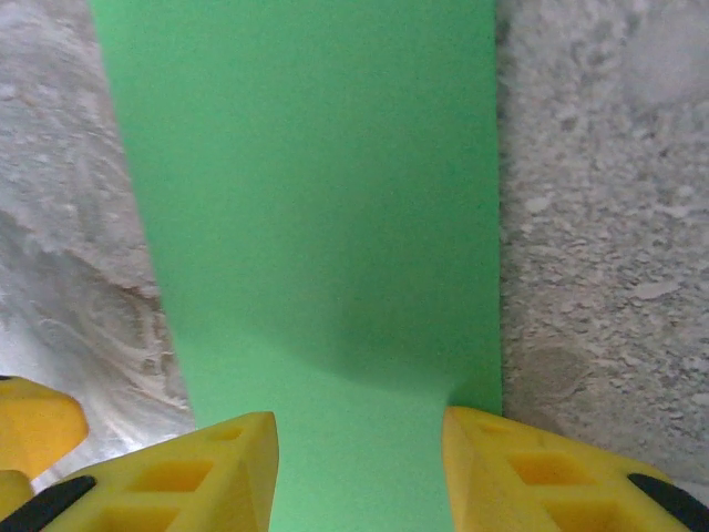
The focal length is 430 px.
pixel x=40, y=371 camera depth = 19.6 cm
